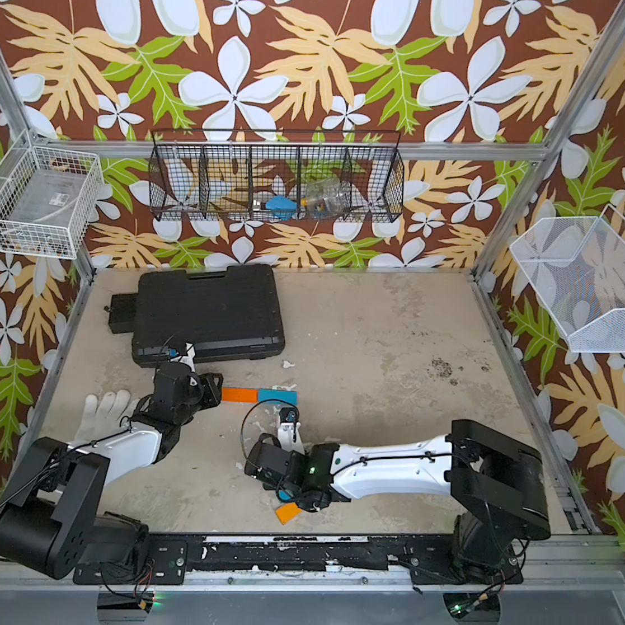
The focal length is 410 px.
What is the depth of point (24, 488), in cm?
45.1
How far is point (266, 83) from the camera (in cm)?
85.3
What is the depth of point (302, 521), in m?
0.81
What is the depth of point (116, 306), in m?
1.08
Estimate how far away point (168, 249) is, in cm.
122.5
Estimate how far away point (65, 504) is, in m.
0.44
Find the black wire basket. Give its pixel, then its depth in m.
(211, 174), 0.985 m
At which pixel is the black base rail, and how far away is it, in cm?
(161, 560), 75.2 cm
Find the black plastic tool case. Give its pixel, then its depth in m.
(235, 313), 1.032 m
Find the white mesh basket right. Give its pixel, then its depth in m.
(604, 290), 0.812 m
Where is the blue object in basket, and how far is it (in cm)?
(283, 208), 96.1 cm
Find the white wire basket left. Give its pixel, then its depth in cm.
(41, 203), 86.4 cm
